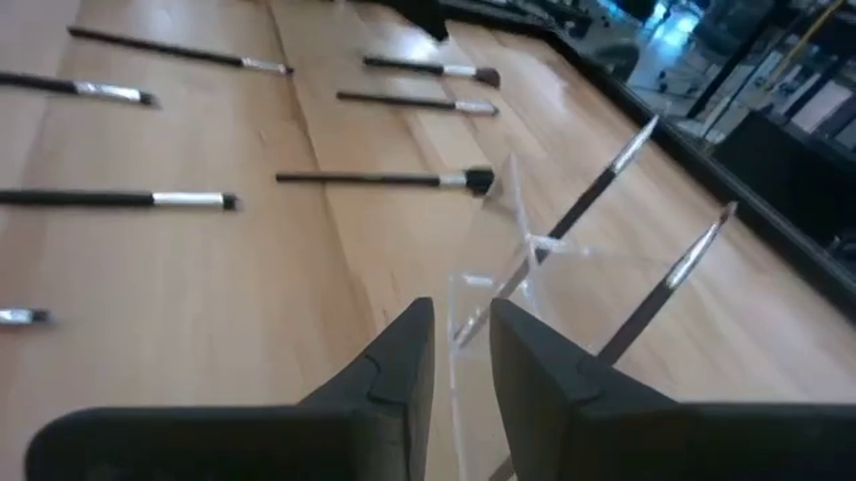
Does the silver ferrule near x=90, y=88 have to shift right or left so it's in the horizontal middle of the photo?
right

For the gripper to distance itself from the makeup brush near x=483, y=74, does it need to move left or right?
left

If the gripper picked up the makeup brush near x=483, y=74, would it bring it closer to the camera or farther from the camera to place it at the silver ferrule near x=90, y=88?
closer

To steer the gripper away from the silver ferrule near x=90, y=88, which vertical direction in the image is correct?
down

